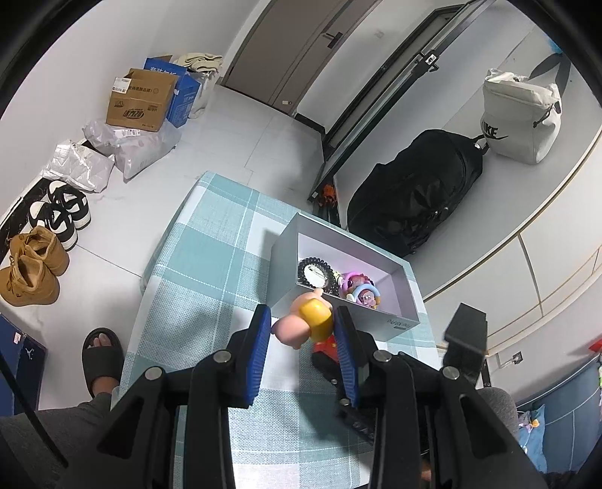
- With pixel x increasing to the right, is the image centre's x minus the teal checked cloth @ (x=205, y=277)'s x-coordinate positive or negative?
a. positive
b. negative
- a. positive
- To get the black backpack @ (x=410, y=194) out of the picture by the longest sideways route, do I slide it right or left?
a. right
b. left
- b. left
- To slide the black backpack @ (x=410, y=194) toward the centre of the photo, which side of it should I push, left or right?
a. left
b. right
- b. right
